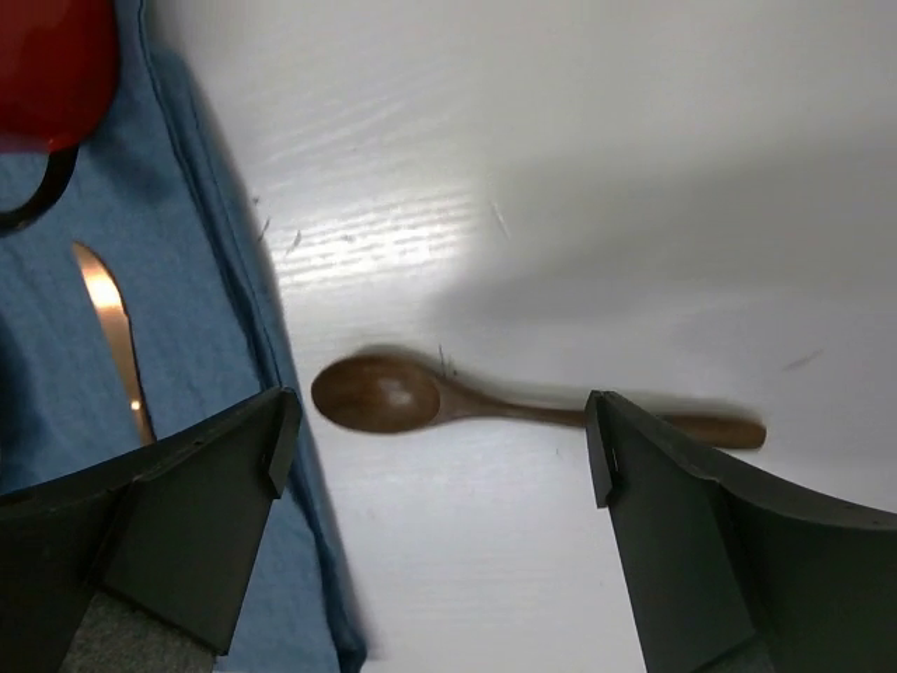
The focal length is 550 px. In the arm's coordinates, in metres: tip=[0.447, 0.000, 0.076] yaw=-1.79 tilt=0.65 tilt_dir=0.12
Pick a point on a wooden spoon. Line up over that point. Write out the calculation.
Wooden spoon: at (463, 400)
Going straight down, the gripper lands at: (484, 345)
Offset right in the picture ≈ -0.007 m
Offset up in the picture ≈ -0.021 m
Picture right, in the arm's axes = (cos(yaw), sin(yaw)) = (cos(-1.79), sin(-1.79)) = (-0.217, -0.976)
Picture up, in the arm's axes = (-sin(yaw), cos(yaw)) = (0.976, -0.217)
Move = offset right · picture right + offset up · picture up = -0.007 · (-0.217, -0.976) + (-0.021) · (0.976, -0.217) = (-0.019, 0.011) m
Goal = tip + move = (0.447, 0.000) + (-0.019, 0.011) = (0.428, 0.011) m
Distance to move = √((-0.019)² + 0.011²) = 0.022 m
Already lined up (within 0.02 m)? 0.022 ≥ 0.02, so no
